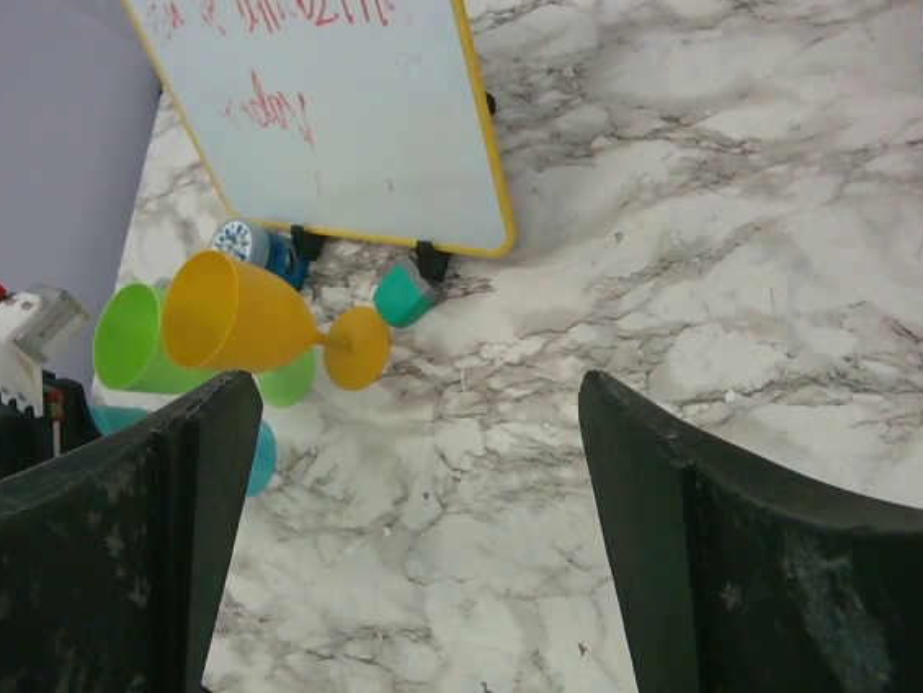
Looking at this shot, are the fingertips on the left side of the yellow-framed whiteboard at (306,31)?
1: Yes
2: No
=> 2
So, is the teal eraser at (404,299) currently right of my fingers?
1: Yes
2: No
=> 2
For the yellow-framed whiteboard at (306,31) to reach the teal eraser at (404,299), which vertical direction in the image does it need to move?
1: down
2: up
=> 1
